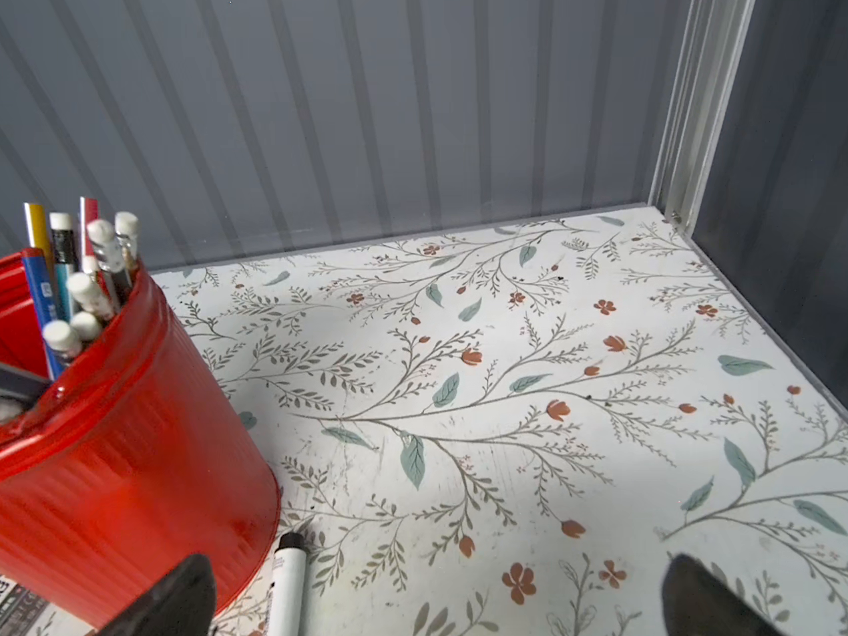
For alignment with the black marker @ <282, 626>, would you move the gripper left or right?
left
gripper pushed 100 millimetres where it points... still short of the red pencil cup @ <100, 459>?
no
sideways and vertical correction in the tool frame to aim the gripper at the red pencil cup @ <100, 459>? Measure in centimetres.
left 11.6 centimetres, then down 2.3 centimetres
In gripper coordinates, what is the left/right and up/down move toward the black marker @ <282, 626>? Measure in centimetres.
left 7.1 centimetres, then down 12.4 centimetres
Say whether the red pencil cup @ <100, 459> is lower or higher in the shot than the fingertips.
higher
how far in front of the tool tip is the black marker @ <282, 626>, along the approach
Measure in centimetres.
6.5 centimetres
